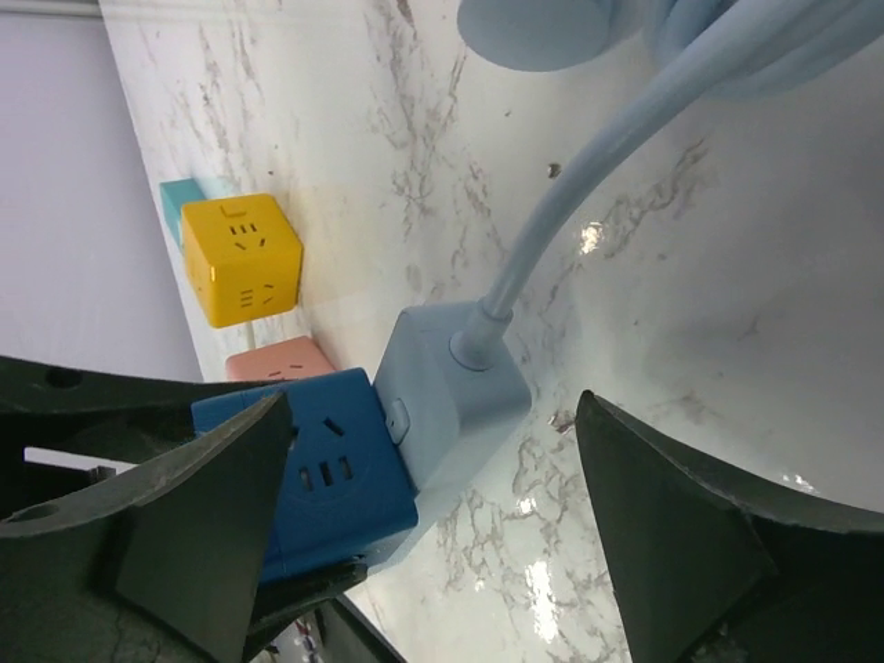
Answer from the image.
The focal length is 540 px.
Judging by the image, how wide do you think the yellow cube near (x=245, y=276) is?
A) 3.7cm B) 7.6cm C) 1.8cm D) 15.3cm
-> B
What's the as-the-crow-flies distance from the pale blue plug near (x=449, y=394) to the yellow cube near (x=245, y=276)?
A) 36.1cm B) 22.6cm C) 57.7cm D) 14.2cm
-> B
